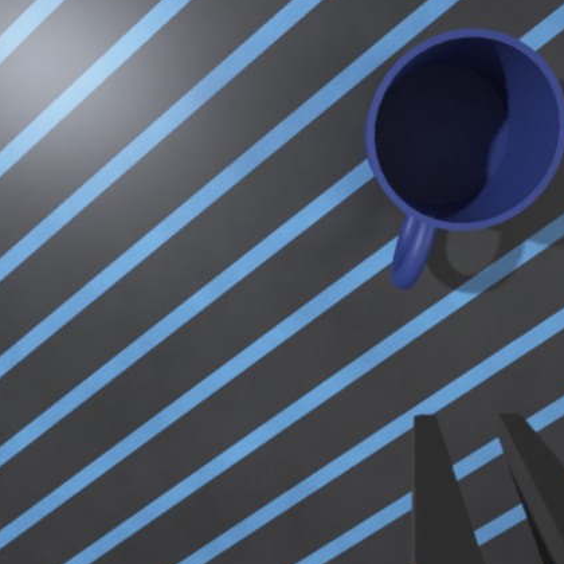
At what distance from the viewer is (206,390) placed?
1.120 feet

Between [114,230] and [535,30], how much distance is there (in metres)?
0.252

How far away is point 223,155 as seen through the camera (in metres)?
0.305

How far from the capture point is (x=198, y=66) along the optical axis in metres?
0.295

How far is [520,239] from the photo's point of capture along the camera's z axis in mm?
294

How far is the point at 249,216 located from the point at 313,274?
4.9cm

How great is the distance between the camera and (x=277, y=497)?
0.353 m

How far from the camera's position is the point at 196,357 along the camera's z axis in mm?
337

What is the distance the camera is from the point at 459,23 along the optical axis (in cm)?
27.2

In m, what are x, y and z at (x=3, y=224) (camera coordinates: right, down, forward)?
(-0.165, -0.034, 0.332)

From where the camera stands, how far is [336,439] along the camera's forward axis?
338 mm

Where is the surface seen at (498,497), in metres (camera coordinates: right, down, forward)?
(0.132, 0.131, 0.333)

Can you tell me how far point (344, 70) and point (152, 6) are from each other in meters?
0.108

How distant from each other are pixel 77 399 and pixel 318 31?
0.263 m
